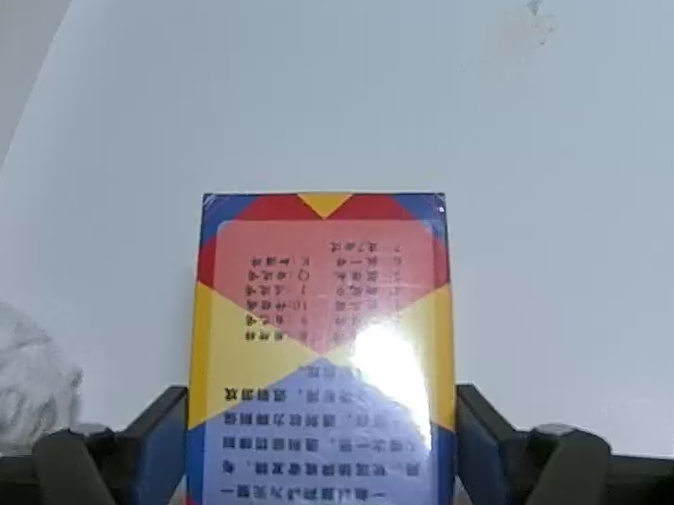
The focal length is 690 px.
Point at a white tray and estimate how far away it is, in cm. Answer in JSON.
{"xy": [590, 29], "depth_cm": 22.7}
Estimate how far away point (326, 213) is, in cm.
14.8
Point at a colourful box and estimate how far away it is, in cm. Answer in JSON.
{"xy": [324, 341], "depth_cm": 13.7}
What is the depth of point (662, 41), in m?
0.218
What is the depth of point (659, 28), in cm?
22.0
